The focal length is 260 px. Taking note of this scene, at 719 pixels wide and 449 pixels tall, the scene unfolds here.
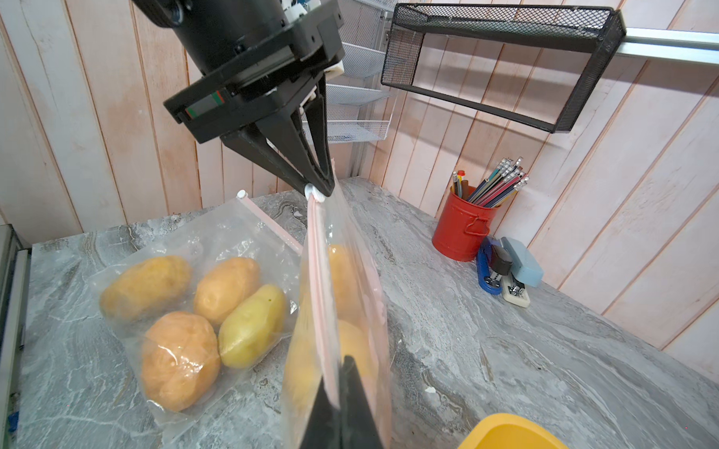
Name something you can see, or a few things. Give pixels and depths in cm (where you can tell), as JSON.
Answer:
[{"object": "white slider", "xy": [313, 192], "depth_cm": 18.2}, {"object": "zipper bag", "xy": [347, 276]}]

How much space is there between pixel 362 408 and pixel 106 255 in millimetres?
489

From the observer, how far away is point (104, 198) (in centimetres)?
45.8

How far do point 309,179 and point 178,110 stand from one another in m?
0.09

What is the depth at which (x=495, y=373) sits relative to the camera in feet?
1.17

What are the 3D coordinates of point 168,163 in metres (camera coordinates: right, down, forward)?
(-0.386, -0.115, 0.505)

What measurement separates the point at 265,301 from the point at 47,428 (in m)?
0.20

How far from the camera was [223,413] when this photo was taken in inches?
9.81

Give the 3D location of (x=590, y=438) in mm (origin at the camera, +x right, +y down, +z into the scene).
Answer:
(257, 222, 316)

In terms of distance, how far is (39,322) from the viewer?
0.28m

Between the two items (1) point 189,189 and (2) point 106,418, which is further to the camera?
(1) point 189,189

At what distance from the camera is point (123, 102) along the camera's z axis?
16.46 inches

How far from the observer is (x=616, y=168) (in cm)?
46.9

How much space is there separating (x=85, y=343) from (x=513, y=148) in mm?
737

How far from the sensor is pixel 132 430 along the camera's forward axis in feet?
0.73

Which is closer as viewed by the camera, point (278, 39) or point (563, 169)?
point (278, 39)

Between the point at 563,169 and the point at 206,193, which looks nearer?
the point at 563,169

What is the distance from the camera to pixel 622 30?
15.13 inches
